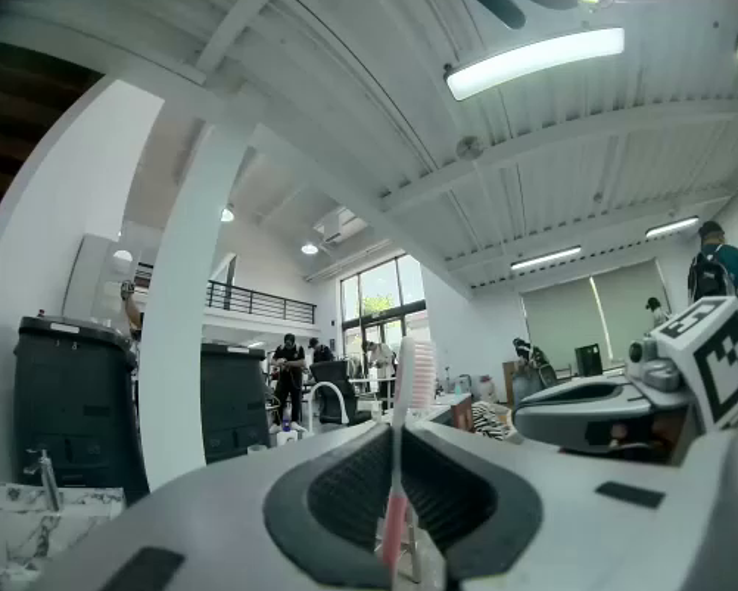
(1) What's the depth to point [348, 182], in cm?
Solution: 184.0 cm.
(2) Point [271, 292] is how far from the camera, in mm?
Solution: Maybe 7110 mm.
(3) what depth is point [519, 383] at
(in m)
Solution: The depth is 3.615 m.
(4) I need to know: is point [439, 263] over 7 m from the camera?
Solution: nope
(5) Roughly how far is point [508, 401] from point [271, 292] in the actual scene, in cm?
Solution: roughly 739.5 cm
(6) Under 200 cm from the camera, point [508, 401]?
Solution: nope
